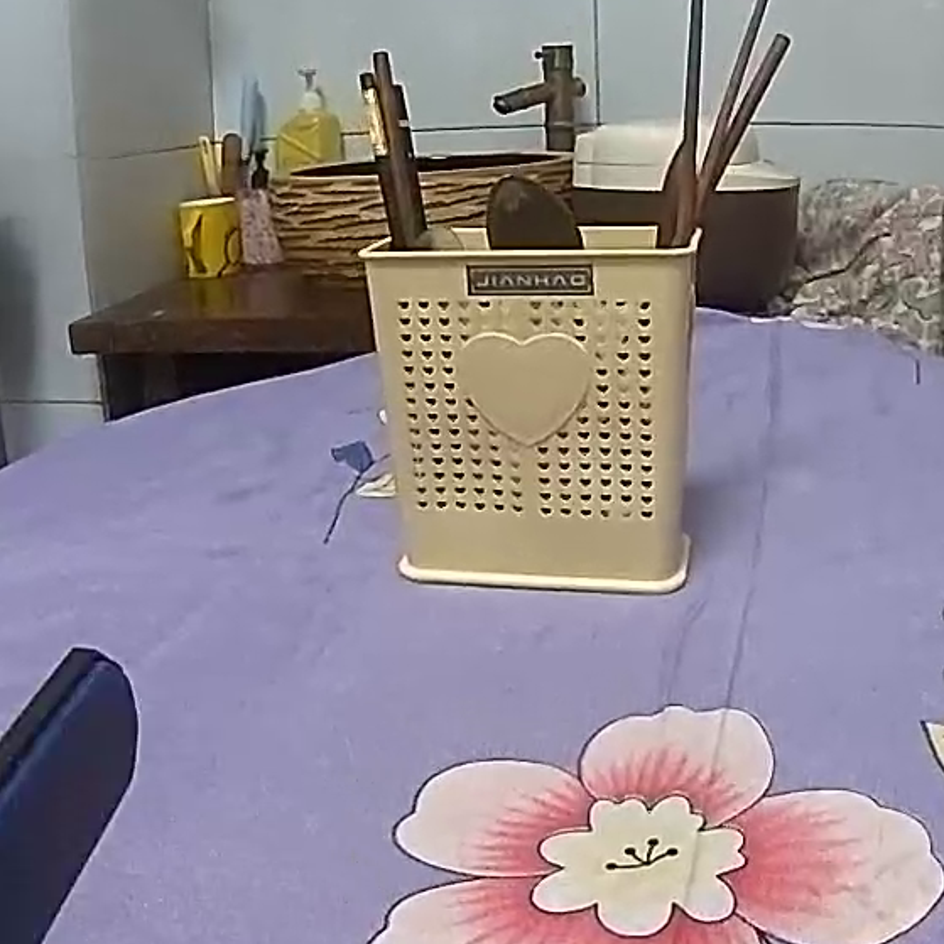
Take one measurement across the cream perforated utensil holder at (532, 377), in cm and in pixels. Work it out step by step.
Actual span: about 12.9 cm
Opposite edges: (387, 410), (686, 410)
Apparent span = 686 - 387 = 299 px
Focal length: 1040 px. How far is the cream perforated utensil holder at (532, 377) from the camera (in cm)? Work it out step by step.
Depth = focal length * actual span / apparent span = 1040 * 12.9 / 299 = 44.9 cm
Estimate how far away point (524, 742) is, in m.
0.348
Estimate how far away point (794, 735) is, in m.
0.343
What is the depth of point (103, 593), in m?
0.455
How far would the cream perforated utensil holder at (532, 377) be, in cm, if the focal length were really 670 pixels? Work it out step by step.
Depth = focal length * actual span / apparent span = 670 * 12.9 / 299 = 28.9 cm
